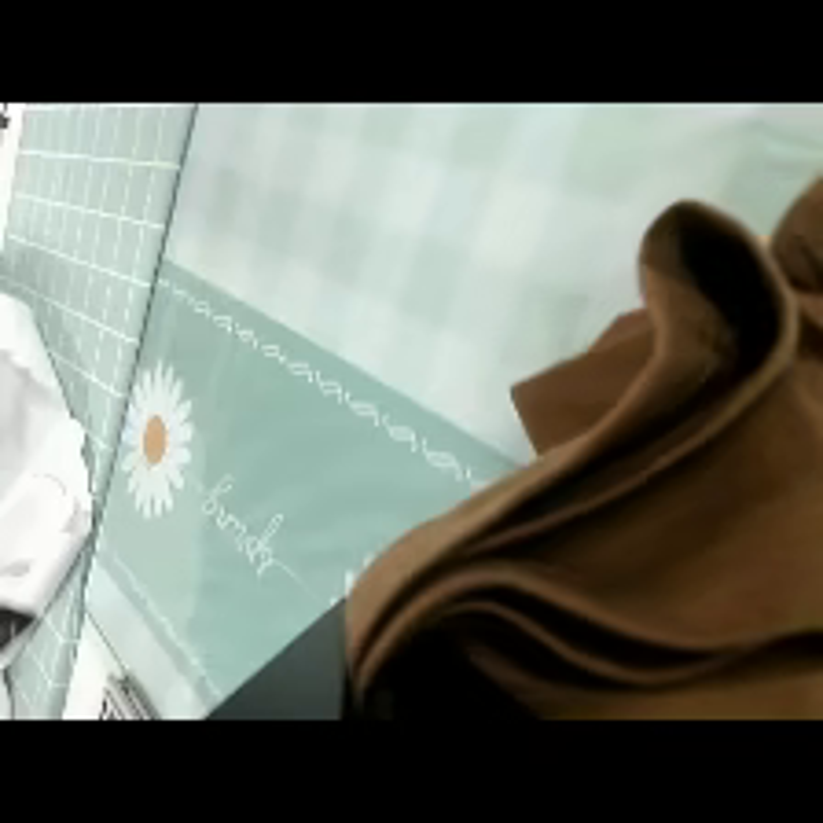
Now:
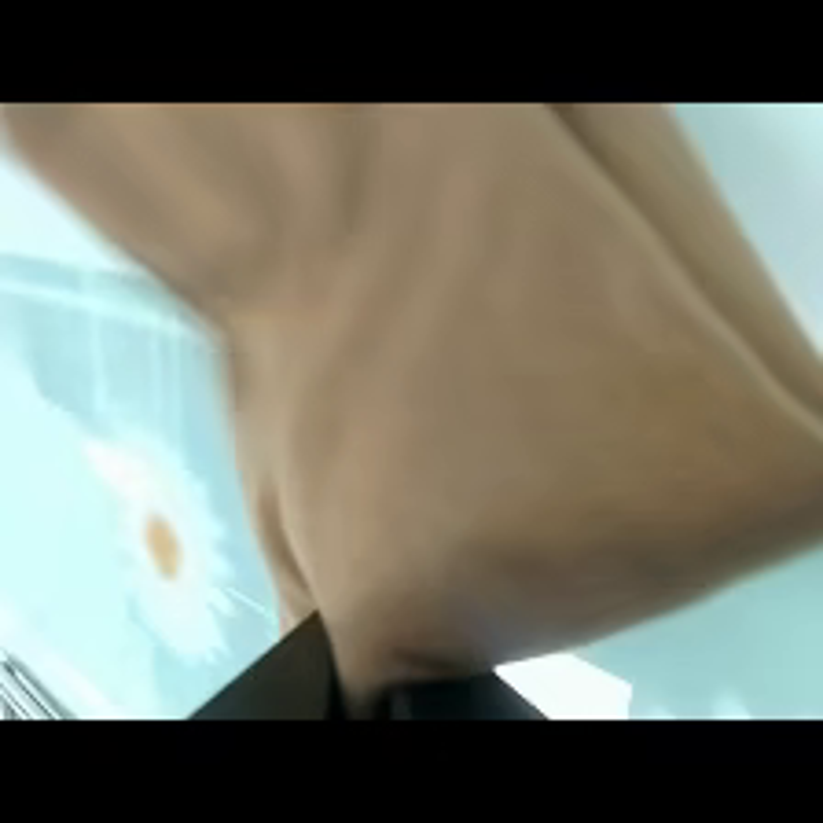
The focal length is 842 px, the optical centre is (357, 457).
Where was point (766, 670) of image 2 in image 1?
out of view
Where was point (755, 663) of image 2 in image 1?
out of view
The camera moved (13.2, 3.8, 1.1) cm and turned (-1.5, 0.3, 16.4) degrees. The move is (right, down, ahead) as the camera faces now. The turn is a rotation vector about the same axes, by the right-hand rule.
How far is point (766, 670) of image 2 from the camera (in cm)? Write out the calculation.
Same point in image 1: out of view, so can't triangulate
Estimated depth ≈ 21.3 cm
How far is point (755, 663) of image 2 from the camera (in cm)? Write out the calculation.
Same point in image 1: out of view, so can't triangulate
Estimated depth ≈ 21.5 cm
